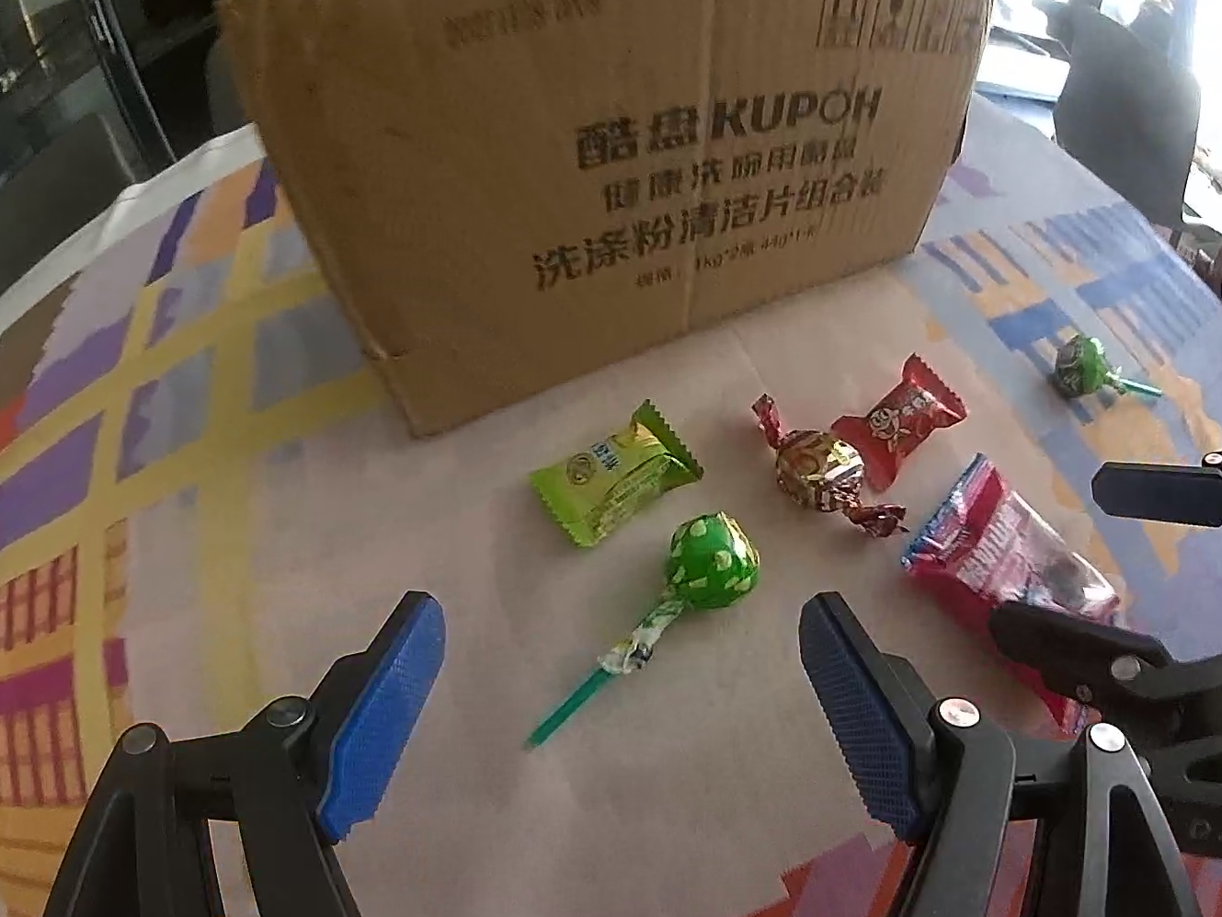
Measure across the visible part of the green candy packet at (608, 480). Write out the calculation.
Physical size ≈ 4.4 cm
Edge pixels: (551, 518), (678, 435)
Size in pixels = √((678 - 551)² + (518 - 435)²) = 152 px
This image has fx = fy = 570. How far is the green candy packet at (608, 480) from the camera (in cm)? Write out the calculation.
Distance = focal length × physical size / size in pixels = 570 × 4.4 / 152 = 16.5 cm
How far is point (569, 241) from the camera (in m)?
0.143
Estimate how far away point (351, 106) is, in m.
0.087
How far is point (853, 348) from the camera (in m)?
0.198
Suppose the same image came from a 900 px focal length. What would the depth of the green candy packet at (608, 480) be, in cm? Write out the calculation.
Distance = focal length × physical size / size in pixels = 900 × 4.4 / 152 = 26.1 cm
